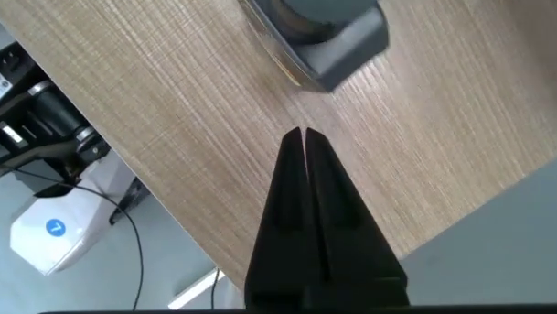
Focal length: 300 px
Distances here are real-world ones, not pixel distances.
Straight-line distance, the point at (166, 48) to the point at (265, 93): 72 millimetres.
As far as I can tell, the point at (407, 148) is 219 millimetres from the camera.
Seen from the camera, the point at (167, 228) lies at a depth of 1053 millimetres.
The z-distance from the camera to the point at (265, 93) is 205 millimetres.
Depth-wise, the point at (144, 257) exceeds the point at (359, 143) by 859 millimetres.
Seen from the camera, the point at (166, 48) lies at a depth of 196 millimetres.
